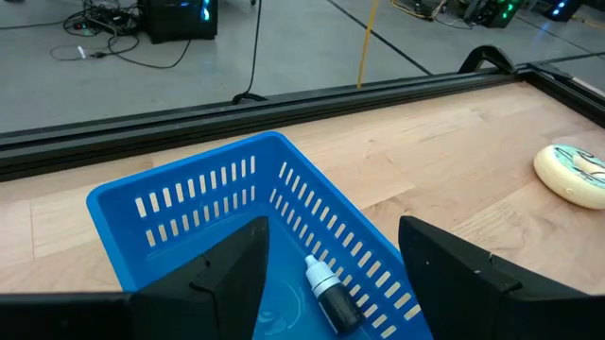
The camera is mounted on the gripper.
Facing the lens head-on, would the blue basket located at (166, 212) be off to your right or left?
=> right
Suppose a half-photo thumbnail must include the part of the blue basket located at (166, 212). Which half, left or right, should it show?
=> left
